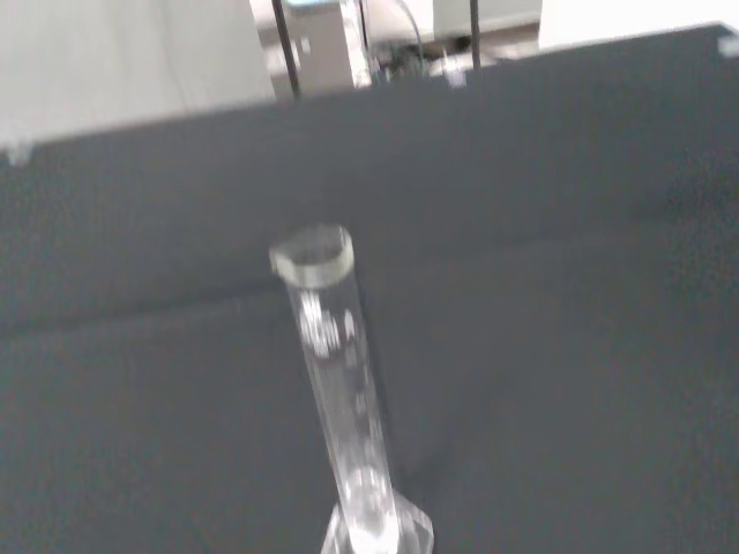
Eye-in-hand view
**Report the depth value at the cylinder @ (x=337, y=382).
A. 1.150 meters
B. 0.578 meters
C. 0.146 meters
D. 0.290 meters**
D. 0.290 meters

**Camera-to-pixel (x=8, y=178) range?
A. 0.441 meters
B. 0.762 meters
C. 2.269 meters
D. 1.315 meters**
B. 0.762 meters

**Tell me the distance from the viewpoint to pixel (x=47, y=420).
A. 0.322 meters
B. 0.488 meters
C. 0.741 meters**
B. 0.488 meters

**Which sits in front relative to the camera, pixel (x=698, y=70) or pixel (x=648, y=372)?
A. pixel (x=698, y=70)
B. pixel (x=648, y=372)**
B. pixel (x=648, y=372)

**So how far is the cylinder @ (x=337, y=382) from pixel (x=8, y=178)?
A. 2.090 meters
B. 0.621 meters
C. 1.139 meters
D. 0.338 meters**
B. 0.621 meters

**Tell me the distance between pixel (x=364, y=96) and pixel (x=691, y=476).
A. 0.265 meters
B. 0.562 meters**
B. 0.562 meters

**Distance of pixel (x=364, y=96) from the lens?
A. 0.427 meters
B. 0.820 meters**
B. 0.820 meters

